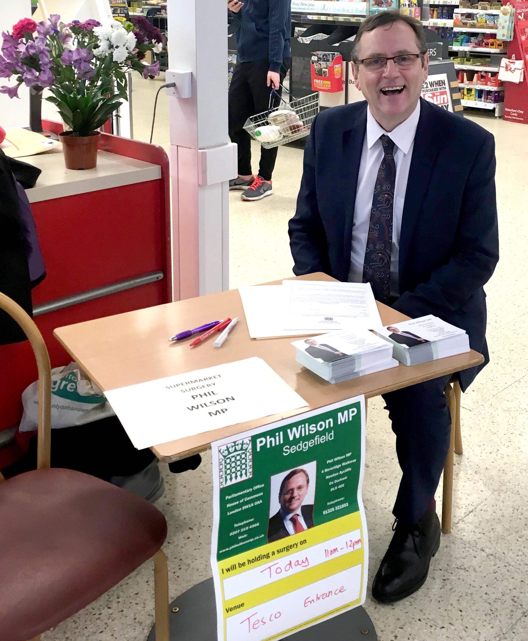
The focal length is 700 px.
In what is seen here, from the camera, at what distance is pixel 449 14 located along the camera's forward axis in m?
8.88

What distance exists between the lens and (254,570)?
128 cm

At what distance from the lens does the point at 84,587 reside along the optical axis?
128 centimetres

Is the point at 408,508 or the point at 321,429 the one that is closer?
the point at 321,429

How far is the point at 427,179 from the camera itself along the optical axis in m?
1.92

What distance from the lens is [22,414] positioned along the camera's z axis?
7.42 ft

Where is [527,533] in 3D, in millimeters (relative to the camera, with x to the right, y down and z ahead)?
(811, 654, 2148)

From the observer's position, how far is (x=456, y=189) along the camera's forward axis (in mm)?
1916

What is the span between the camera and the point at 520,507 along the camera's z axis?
225 cm

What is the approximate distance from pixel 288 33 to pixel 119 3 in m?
7.61

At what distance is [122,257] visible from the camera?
2.45 metres

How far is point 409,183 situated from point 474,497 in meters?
1.07

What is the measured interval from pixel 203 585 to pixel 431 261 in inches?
43.4

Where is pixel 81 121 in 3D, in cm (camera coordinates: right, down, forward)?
(-61, -66, 232)

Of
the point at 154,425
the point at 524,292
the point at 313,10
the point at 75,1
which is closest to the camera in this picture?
the point at 154,425

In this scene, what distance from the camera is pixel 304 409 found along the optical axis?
1.24 meters

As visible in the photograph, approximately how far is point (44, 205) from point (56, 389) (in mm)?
573

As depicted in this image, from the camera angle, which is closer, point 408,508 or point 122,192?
point 408,508

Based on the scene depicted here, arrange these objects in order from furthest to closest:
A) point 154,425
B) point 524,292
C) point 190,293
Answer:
1. point 524,292
2. point 190,293
3. point 154,425

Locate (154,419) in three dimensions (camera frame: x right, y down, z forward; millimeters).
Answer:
(-186, 168, 1192)

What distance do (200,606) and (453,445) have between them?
0.90 meters

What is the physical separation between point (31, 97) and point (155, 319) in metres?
1.72

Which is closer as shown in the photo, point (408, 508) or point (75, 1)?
point (408, 508)
